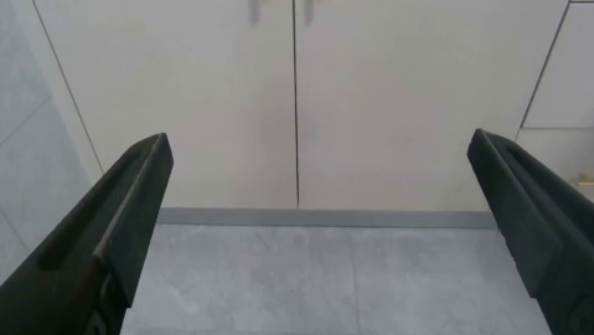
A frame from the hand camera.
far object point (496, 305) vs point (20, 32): point (496, 305)
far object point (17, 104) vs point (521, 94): point (521, 94)
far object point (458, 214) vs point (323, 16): point (458, 214)
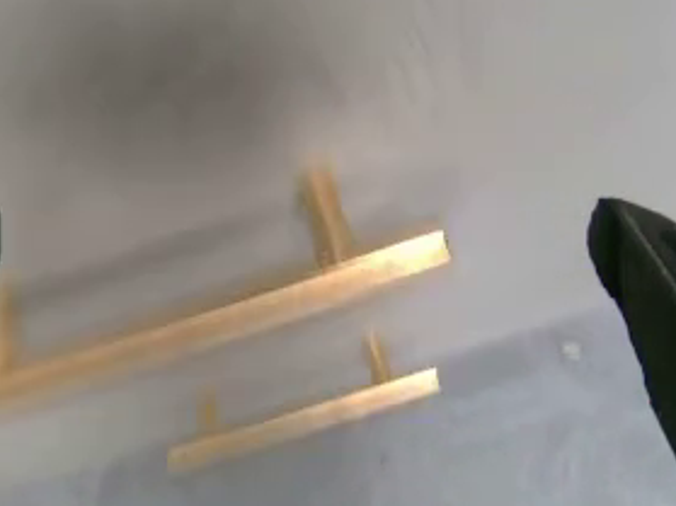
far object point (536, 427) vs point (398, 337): point (536, 427)
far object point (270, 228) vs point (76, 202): point (270, 228)
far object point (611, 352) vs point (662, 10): point (611, 352)
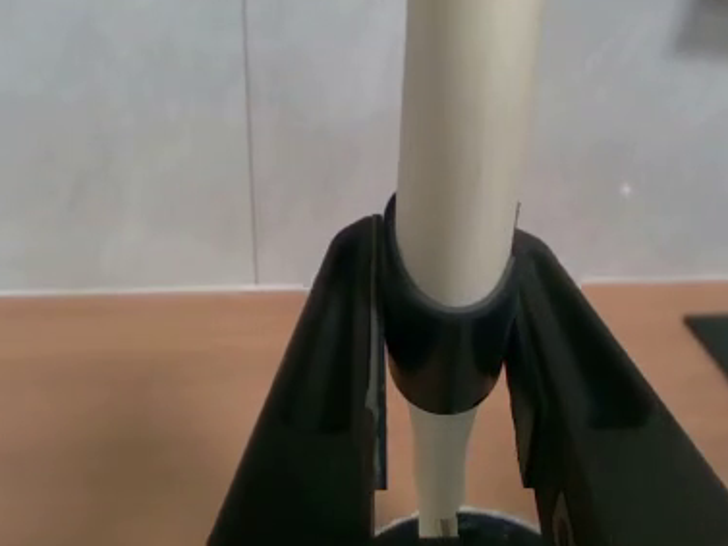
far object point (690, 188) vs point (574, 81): point (690, 188)
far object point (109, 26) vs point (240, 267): point (240, 267)
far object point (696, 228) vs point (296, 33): point (696, 228)
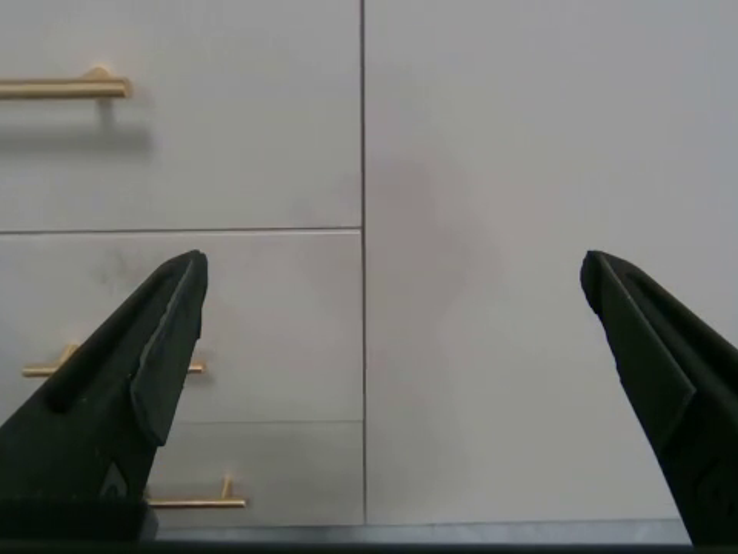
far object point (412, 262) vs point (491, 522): point (491, 522)
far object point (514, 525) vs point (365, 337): point (514, 525)
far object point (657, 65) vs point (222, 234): point (222, 234)
